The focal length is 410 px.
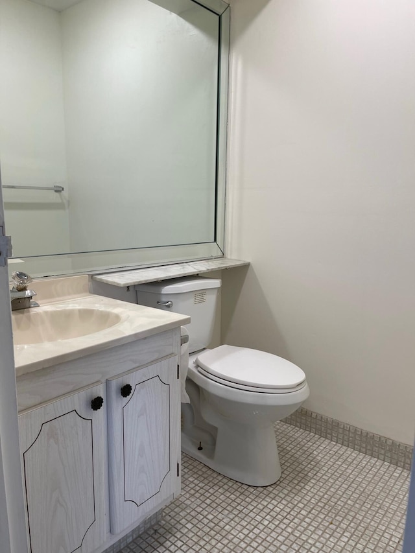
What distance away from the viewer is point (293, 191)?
1.96 meters

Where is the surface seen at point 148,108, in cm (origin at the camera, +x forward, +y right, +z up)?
(207, -30, 86)

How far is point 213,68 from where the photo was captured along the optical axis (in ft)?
7.00

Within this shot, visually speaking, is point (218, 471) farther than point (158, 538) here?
Yes

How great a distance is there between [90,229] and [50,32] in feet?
3.16

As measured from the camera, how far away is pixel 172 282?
177cm

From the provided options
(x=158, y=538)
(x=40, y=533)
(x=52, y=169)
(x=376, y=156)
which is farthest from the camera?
(x=52, y=169)

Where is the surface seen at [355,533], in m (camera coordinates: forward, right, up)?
(1.44, 0.52, -0.91)

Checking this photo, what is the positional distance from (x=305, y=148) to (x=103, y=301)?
1158 mm

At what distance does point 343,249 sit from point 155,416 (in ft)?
3.68

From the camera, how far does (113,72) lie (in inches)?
81.0

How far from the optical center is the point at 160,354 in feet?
4.17

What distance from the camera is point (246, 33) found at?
2043 mm

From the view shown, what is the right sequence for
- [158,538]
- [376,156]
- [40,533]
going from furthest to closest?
[376,156] > [158,538] > [40,533]

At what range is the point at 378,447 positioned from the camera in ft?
6.10

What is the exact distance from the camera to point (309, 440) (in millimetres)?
2020

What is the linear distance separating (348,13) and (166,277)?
1.35m

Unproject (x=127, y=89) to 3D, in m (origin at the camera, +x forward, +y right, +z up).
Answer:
(2.05, -0.41, 0.95)

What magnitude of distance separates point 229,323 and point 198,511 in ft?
3.36

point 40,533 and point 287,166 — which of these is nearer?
point 40,533

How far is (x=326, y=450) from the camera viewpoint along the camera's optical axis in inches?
76.2

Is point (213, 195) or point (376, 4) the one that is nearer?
point (376, 4)

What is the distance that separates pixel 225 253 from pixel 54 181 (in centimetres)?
97
